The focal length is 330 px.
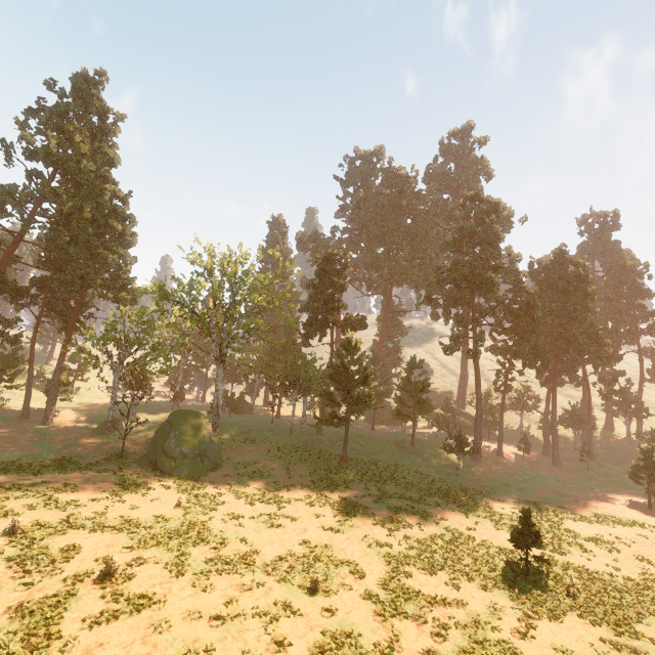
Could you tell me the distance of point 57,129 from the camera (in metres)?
37.8

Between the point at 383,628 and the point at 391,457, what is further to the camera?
the point at 391,457

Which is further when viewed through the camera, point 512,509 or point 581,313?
point 581,313

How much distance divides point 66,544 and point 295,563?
11212 mm

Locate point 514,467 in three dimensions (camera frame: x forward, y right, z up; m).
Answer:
(41.03, 23.40, -17.50)

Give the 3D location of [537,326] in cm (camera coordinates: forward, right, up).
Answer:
(4675, 3002, 7)

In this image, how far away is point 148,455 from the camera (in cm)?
3041

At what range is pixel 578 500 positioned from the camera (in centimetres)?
3148

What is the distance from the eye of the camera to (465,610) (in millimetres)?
14961

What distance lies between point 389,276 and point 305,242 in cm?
1839

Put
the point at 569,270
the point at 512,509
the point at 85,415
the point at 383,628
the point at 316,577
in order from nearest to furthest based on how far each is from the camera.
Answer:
the point at 383,628 < the point at 316,577 < the point at 512,509 < the point at 85,415 < the point at 569,270

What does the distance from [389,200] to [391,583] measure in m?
59.2

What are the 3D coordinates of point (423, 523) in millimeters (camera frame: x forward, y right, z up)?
(23984, 7008, -14353)

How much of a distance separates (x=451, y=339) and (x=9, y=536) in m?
39.7

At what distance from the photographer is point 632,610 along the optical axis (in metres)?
16.0

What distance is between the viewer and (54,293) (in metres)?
40.9

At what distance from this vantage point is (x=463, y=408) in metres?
58.8

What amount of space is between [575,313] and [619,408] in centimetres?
2003

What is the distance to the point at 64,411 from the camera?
43500 millimetres

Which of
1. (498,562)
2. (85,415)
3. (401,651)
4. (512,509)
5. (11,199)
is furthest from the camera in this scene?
(85,415)

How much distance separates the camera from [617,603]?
16.4 metres

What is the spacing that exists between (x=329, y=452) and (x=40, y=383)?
5227 centimetres

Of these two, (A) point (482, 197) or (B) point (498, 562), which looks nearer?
(B) point (498, 562)
